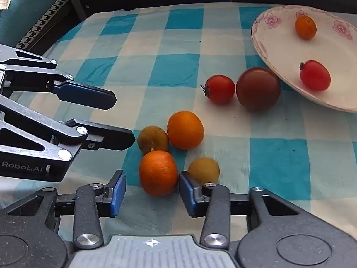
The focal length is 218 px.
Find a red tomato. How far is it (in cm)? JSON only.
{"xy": [219, 89], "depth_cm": 19.4}
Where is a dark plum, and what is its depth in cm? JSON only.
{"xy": [258, 89], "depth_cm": 17.0}
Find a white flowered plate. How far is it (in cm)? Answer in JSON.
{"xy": [269, 45], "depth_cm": 21.5}
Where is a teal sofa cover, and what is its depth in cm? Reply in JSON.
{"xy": [14, 3], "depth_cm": 31.8}
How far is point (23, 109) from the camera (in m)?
0.113
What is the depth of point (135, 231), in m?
0.158
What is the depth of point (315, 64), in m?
0.162
